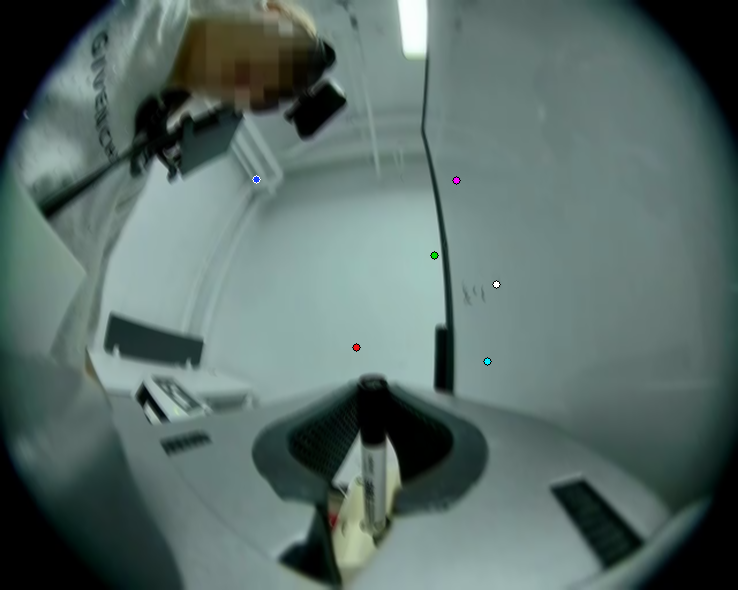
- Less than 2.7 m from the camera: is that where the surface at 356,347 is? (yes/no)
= yes
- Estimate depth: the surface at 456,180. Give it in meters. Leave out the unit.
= 0.19
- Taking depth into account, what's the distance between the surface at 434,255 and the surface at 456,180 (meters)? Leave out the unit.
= 1.39
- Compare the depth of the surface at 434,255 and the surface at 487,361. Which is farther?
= surface at 434,255
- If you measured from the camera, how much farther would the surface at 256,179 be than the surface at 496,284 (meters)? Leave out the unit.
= 1.59
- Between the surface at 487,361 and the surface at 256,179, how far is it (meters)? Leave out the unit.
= 2.63
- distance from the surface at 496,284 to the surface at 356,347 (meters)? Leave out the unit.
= 1.28
